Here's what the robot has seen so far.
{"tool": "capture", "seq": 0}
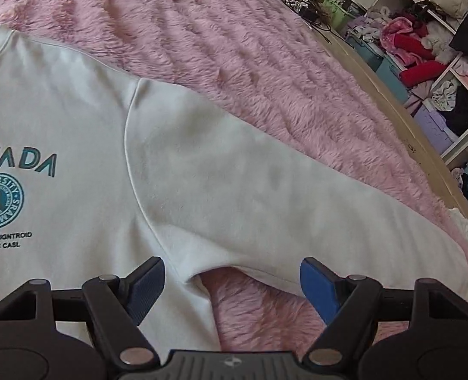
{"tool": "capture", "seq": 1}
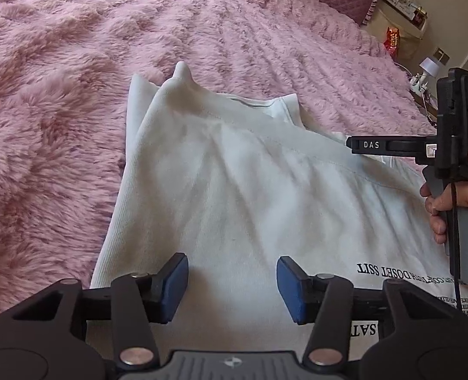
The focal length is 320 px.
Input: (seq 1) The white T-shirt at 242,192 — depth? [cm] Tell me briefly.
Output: 22 centimetres.
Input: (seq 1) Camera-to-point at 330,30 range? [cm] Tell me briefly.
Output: 134 centimetres or so.
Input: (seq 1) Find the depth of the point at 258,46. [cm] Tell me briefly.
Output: Approximately 61 centimetres.
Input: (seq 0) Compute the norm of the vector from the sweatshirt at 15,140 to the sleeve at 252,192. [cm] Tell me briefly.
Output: Estimated: 21 centimetres.
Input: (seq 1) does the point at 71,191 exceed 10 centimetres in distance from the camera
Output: Yes
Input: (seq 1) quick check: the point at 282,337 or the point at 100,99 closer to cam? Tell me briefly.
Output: The closer one is the point at 282,337.
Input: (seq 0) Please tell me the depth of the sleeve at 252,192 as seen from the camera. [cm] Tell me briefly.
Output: Approximately 29 centimetres.
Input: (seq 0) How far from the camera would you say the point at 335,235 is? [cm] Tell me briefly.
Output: Around 29 centimetres.
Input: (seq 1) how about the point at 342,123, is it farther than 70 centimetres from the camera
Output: No
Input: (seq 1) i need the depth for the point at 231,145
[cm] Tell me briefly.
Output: Estimated at 25 centimetres.
